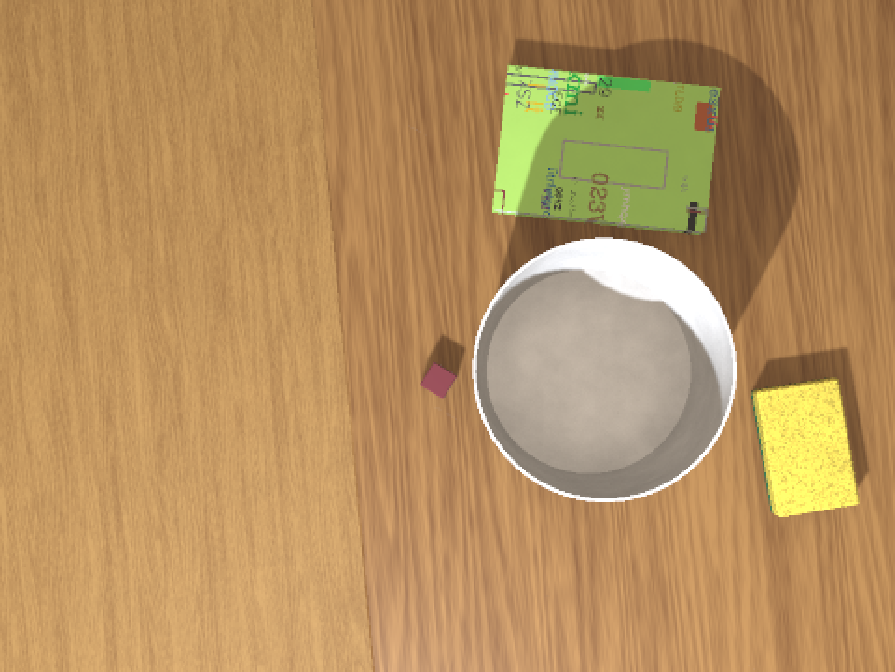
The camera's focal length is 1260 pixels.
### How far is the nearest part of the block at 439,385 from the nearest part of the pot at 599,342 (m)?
0.02 m

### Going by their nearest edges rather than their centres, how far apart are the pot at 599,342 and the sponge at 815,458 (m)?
0.05 m

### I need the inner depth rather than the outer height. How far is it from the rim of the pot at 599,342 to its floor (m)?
0.14 m

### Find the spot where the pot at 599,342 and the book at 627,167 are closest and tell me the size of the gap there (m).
0.03 m

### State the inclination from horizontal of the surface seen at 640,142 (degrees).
0 deg

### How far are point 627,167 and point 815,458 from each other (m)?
0.28 m

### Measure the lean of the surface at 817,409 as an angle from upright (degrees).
90 deg

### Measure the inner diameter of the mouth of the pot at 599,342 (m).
0.19 m

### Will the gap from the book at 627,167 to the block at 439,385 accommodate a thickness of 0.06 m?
yes

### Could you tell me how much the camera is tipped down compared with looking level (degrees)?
87 deg

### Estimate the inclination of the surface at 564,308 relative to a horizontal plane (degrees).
0 deg

